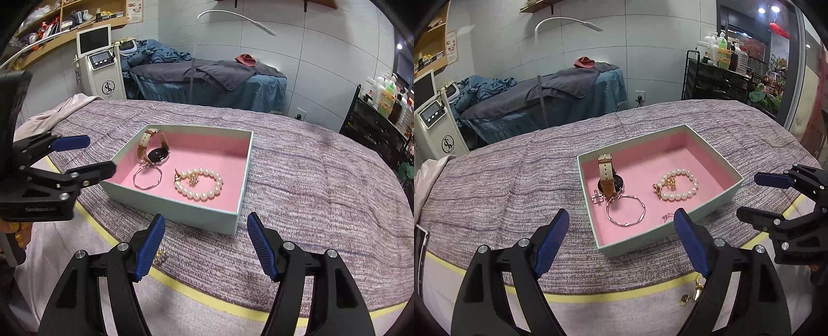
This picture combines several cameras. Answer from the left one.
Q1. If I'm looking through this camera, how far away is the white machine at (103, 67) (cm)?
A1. Maybe 92.3 centimeters.

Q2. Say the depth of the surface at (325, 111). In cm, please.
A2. Approximately 90.0 centimeters.

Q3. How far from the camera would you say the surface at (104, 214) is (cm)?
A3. The depth is 19.9 centimeters.

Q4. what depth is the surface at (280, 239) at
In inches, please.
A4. Depth: 3.2 inches.

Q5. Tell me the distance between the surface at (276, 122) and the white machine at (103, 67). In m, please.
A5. I'd say 1.451 meters.

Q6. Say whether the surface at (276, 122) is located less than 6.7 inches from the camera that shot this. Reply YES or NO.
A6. NO

